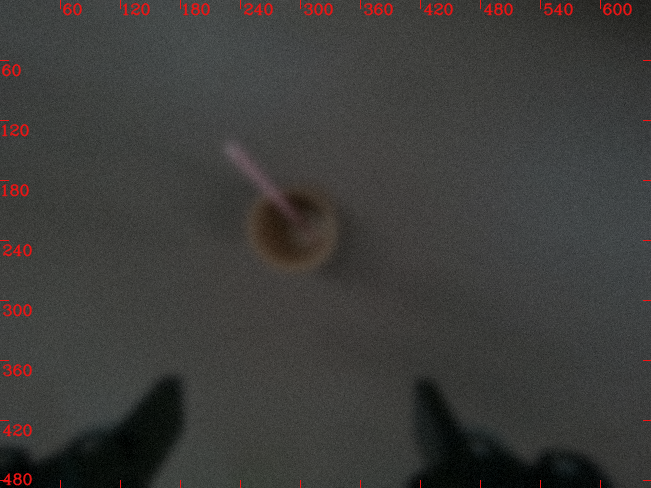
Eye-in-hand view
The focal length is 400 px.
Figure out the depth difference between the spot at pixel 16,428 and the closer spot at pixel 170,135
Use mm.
approx. 101 millimetres
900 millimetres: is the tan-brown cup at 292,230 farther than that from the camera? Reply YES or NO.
NO
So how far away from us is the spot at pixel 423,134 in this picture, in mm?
approx. 464 millimetres
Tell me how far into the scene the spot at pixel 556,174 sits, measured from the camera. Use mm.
approx. 469 millimetres
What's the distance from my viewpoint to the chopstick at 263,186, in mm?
approx. 357 millimetres
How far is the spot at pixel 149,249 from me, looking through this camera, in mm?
approx. 507 millimetres
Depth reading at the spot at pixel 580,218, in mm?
approx. 480 millimetres
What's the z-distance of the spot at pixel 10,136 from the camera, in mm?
approx. 481 millimetres
